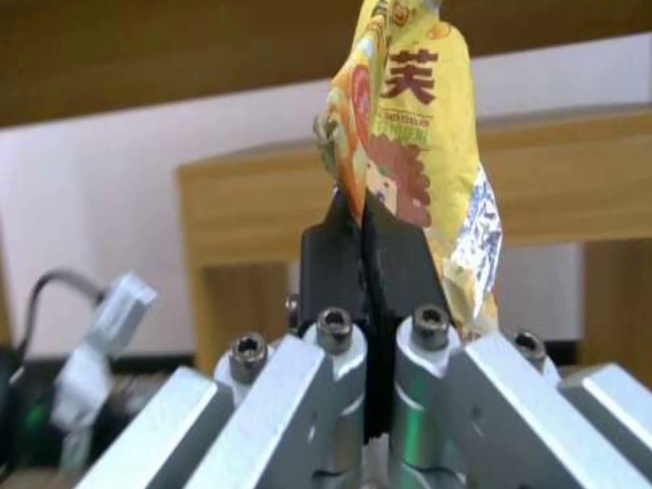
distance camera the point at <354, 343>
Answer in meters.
0.095 m.

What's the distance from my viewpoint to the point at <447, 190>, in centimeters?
15.0 cm.

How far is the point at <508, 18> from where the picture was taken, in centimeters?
62.3 cm.

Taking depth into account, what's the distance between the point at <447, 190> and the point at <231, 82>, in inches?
26.8 in.

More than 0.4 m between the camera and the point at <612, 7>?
Yes.

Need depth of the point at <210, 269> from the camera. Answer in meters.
0.491 m.

